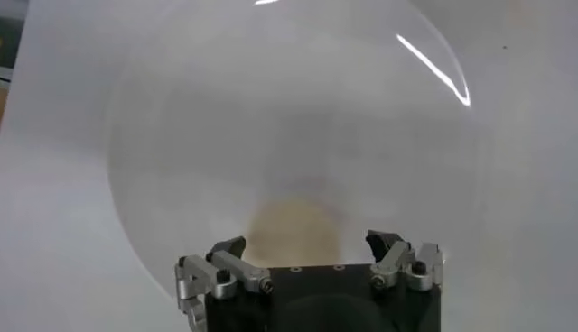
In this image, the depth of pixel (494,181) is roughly 283 millimeters.
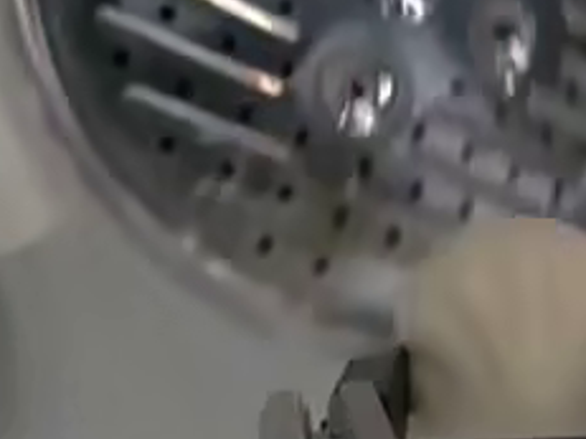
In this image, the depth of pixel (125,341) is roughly 493 millimeters.
